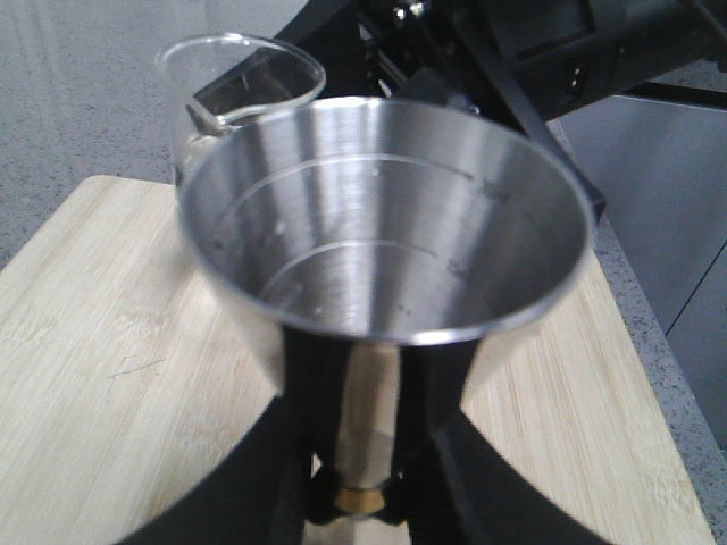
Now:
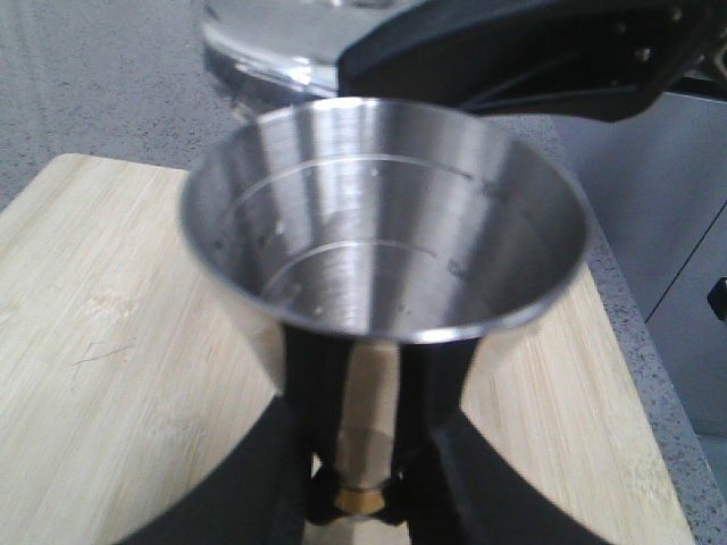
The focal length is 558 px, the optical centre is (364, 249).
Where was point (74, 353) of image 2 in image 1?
[108, 367]
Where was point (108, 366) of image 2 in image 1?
[141, 378]
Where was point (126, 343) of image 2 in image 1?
[158, 356]
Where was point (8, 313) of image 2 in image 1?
[45, 329]
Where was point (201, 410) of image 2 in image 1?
[231, 421]
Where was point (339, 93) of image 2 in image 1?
moved
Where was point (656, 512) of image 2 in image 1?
[679, 520]
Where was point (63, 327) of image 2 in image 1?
[97, 342]
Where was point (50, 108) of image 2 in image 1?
[78, 132]
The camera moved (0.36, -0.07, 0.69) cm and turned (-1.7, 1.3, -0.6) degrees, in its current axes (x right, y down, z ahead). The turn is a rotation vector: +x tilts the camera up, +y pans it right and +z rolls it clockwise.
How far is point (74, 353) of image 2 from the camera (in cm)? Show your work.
Same point in image 1: (108, 367)
Lens distortion: small
With the camera's turn undone = (108, 367) rotated by (1.7, -1.3, 0.6) degrees = (93, 348)
Shift in x = 93 - 74 = 19 px
Pixels from centre = 93 - 364 = -271 px
Depth = (focal length * move right - pixels from centre * move ahead) / shift = (558 * 0.36 - (-271) * 0.69) / 19 = (200.88 - (-186.99)) / 19 = 387.87 / 19 = 20.4 cm
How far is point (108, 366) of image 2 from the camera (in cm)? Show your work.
Same point in image 1: (141, 378)
Lens distortion: small
With the camera's turn undone = (141, 378) rotated by (1.7, -1.3, 0.6) degrees = (126, 359)
Shift in x = 126 - 108 = 18 px
Pixels from centre = 126 - 364 = -238 px
Depth = (focal length * move right - pixels from centre * move ahead) / shift = (558 * 0.36 - (-238) * 0.69) / 18 = (200.88 - (-164.22)) / 18 = 365.1 / 18 = 20.3 cm
